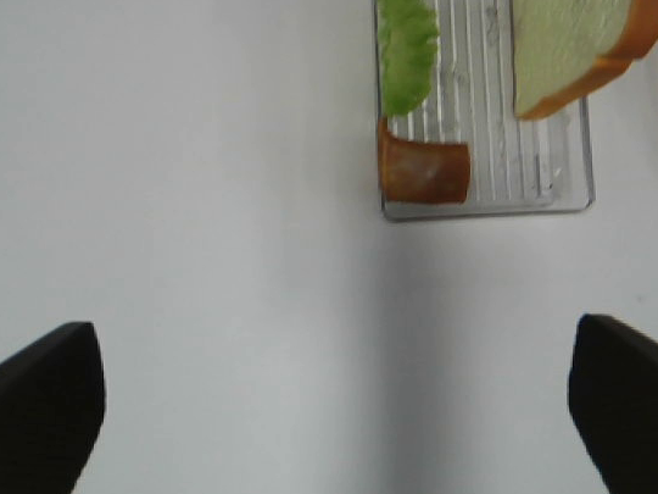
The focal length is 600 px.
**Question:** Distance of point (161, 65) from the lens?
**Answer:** About 42.5 centimetres from the camera.

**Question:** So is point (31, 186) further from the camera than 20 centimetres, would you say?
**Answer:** yes

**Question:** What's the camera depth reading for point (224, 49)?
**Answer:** The camera is 42.4 centimetres from point (224, 49).

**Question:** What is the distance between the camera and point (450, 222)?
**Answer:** Point (450, 222) sits about 41.9 centimetres away.

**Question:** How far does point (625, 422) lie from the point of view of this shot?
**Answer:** Depth: 10.4 centimetres.

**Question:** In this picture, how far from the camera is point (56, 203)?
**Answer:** It's about 42.4 centimetres away.

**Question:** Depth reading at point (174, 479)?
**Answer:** Looks like 41.9 centimetres.

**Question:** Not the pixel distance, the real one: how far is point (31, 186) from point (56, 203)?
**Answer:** About 2.2 centimetres apart.

